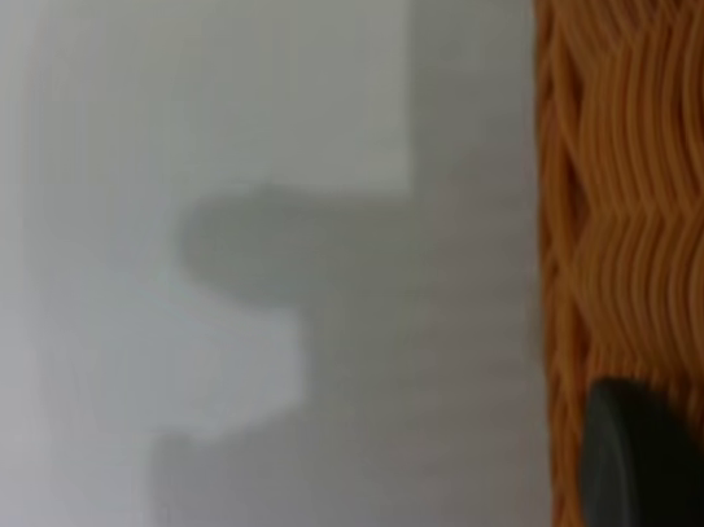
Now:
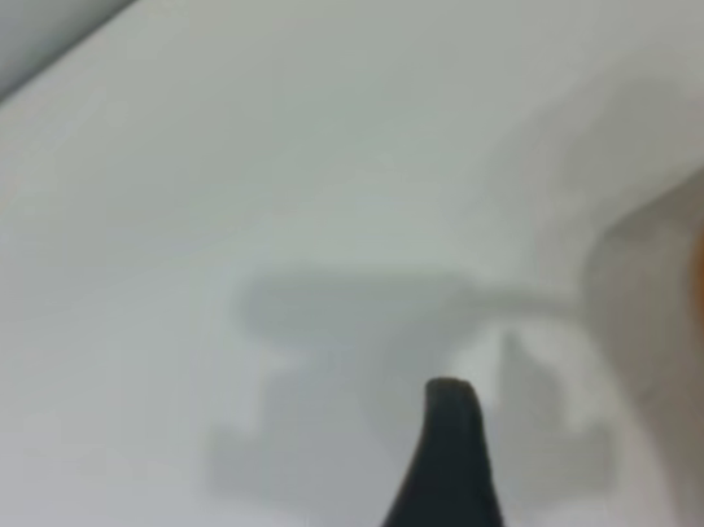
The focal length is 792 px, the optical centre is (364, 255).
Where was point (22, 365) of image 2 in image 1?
out of view
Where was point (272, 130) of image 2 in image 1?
out of view
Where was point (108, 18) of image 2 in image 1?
out of view
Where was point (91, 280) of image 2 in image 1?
out of view
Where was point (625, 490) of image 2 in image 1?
out of view
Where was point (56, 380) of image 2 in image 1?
out of view
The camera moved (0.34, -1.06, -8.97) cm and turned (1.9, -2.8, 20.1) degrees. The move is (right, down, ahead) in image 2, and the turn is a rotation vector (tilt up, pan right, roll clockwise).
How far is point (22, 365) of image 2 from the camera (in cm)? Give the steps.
Same point in image 1: out of view, so can't triangulate
Depth ~ 34.8 cm
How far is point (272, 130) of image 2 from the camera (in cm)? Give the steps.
Same point in image 1: out of view, so can't triangulate
Depth ~ 35.8 cm
